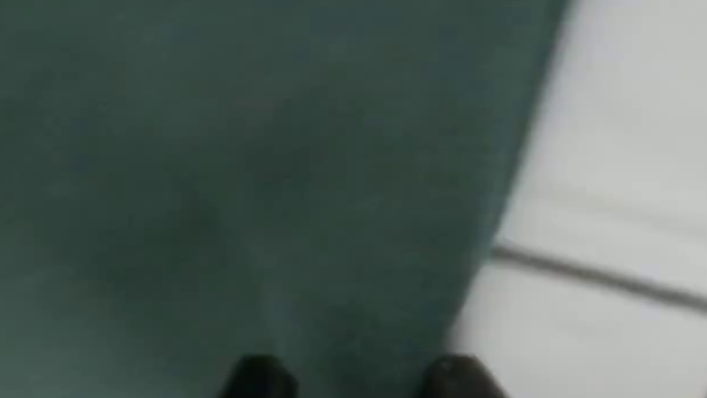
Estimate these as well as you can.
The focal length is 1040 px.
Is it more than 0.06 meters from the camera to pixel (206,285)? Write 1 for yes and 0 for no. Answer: 1
